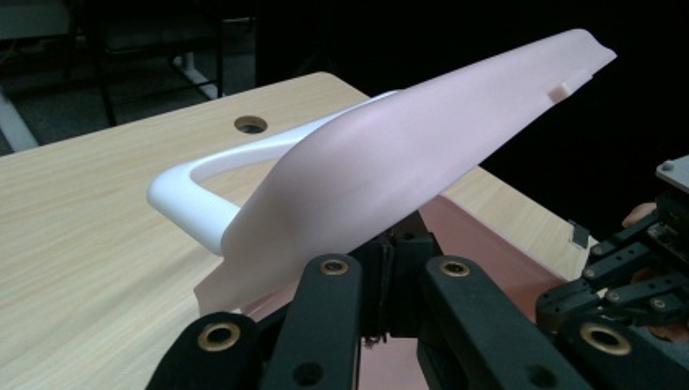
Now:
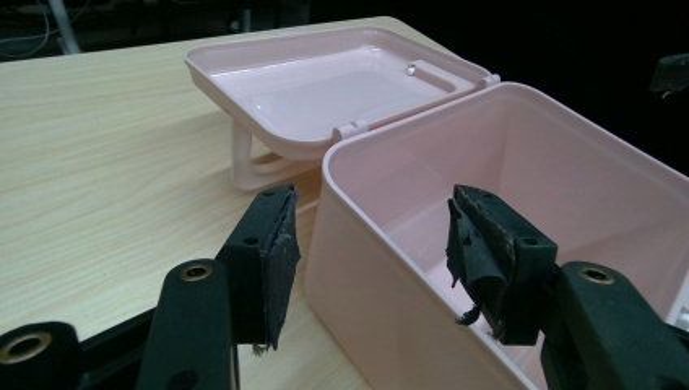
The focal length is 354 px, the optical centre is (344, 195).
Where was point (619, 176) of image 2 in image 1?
[519, 275]
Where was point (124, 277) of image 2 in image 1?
out of view
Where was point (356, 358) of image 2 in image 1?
out of view
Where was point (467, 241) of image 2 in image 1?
on the gripper
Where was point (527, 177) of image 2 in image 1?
hidden
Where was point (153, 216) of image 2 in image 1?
[75, 356]
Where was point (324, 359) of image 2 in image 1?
out of view
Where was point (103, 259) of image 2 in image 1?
out of view
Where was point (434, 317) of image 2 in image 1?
out of view
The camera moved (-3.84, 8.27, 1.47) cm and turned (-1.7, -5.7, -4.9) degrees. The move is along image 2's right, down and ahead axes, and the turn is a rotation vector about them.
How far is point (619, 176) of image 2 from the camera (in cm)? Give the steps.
In image 1: (519, 275)
Lens distortion: small
With the camera's turn undone = (519, 275) rotated by (1.7, 5.7, 4.9) degrees = (556, 285)
Parallax in y = 285 - 176 = 109 px
Pixels from centre = 285 - 195 = 90 px
Depth = (focal length × move down - pixels from centre × move ahead) / parallax = (354 × 8.27 - 90 × 1.47) / 109 = (2927.58 - 132.3) / 109 = 2795.28 / 109 = 25.6 cm
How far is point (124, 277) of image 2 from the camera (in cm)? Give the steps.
In image 1: out of view, so can't triangulate
Depth by eye ≈ 24.4 cm
